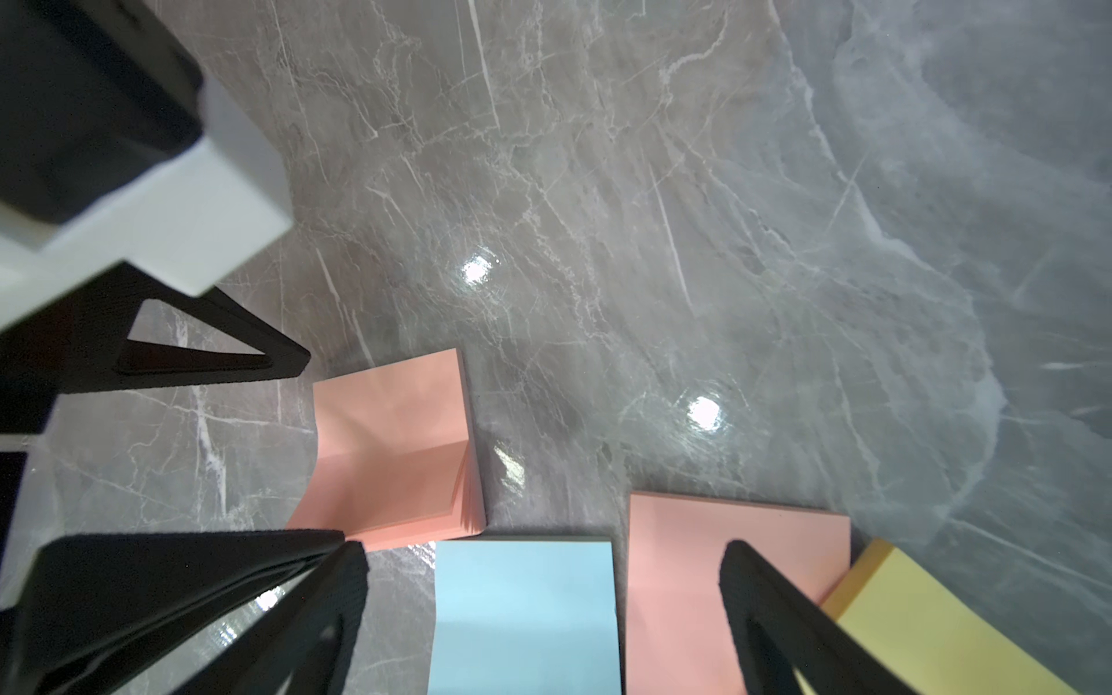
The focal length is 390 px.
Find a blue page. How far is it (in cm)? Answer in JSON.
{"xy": [527, 618], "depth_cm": 15.8}
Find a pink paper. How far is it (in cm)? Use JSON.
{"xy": [395, 490], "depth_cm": 16.0}
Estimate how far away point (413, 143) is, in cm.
20.6
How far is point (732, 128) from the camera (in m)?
0.175
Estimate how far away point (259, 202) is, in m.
0.075
